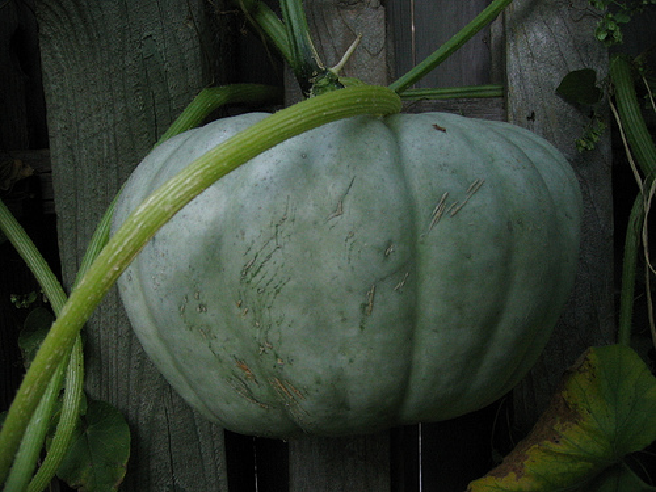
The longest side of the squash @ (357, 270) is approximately 29 cm.
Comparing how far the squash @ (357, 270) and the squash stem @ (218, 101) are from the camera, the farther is the squash stem.
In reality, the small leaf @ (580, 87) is 3 cm wide.
